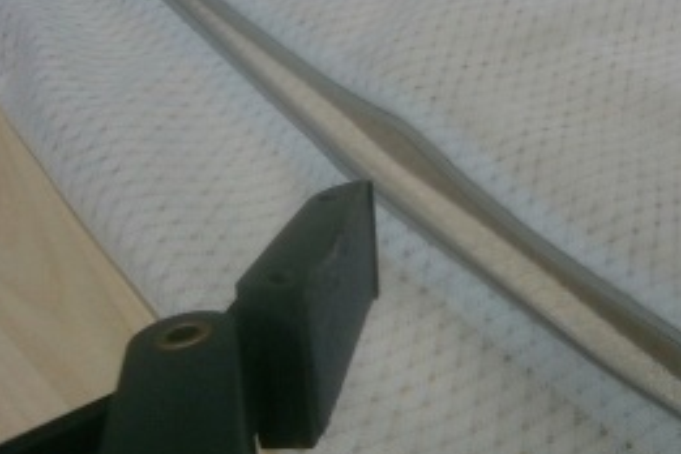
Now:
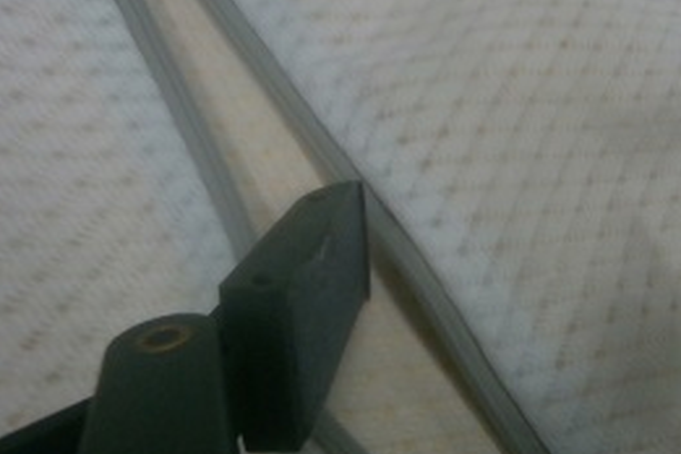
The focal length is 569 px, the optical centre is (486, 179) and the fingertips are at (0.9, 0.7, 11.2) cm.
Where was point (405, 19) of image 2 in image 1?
[377, 24]
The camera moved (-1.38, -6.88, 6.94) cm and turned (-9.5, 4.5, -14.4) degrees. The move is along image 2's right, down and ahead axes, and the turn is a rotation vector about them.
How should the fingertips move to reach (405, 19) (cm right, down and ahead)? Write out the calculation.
Same point in image 1: (377, 24)
Lens distortion: small
Without the rotation = (377, 24) rotated by (9.5, -4.5, 14.4) degrees = (380, -117)
Shift in y = -117 − 19 = -136 px
Pixels from centre = -117 − 179 = -296 px
Depth = (focal length × move down − pixels from centre × move ahead) / shift = (569 × (-6.88) − (-296) × 6.94) / (-136) = (-3914.72 − (-2054.24)) / (-136) = -1860.48 / (-136) = 13.7 cm
Right of the camera = (x − centre x) × depth / focal length = (405 − 486) × 13.7 / 569 = -2.0 cm
Down from the camera = (y − centre y) × depth / focal length = (19 − 179) × 13.7 / 569 = -3.9 cm
Offset = (right, down, depth) − fingertips = (-2.0, -3.9, 13.7) − (0.9, 0.7, 11.2) = (-2.9, -4.6, 2.5) cm
If I closed now, would that point be between the fingertips? no
